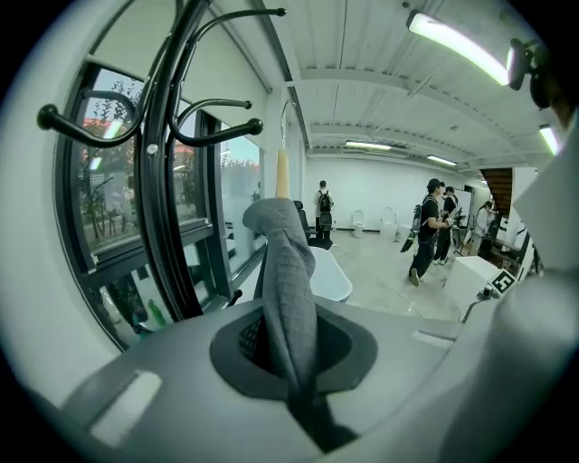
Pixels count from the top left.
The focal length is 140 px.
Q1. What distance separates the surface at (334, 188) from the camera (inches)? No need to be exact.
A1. 170in

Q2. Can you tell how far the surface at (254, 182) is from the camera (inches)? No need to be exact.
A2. 55in

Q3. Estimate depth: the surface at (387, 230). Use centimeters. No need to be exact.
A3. 390cm

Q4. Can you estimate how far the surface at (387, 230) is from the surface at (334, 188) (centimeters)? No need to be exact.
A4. 225cm

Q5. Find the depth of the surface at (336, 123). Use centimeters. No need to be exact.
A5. 252cm

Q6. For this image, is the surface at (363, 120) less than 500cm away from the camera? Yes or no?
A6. yes

